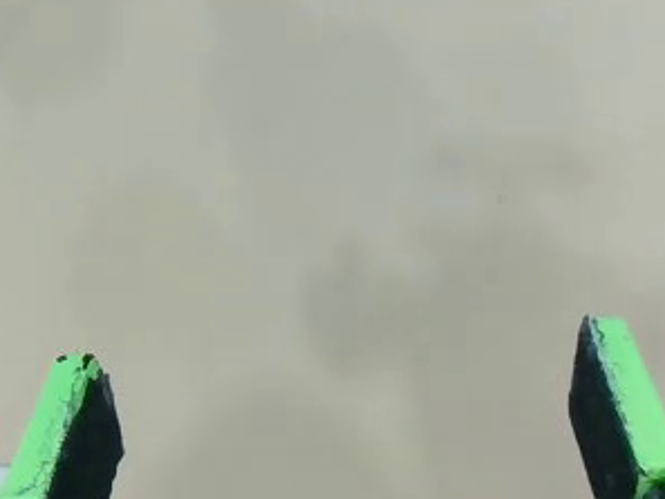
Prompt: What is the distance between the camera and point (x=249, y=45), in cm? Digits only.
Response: 43.5

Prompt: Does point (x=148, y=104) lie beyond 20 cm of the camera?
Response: yes

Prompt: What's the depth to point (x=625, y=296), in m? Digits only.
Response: 0.401

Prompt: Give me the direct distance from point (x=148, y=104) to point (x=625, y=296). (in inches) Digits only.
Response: 11.0

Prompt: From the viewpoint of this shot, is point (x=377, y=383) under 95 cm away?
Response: yes

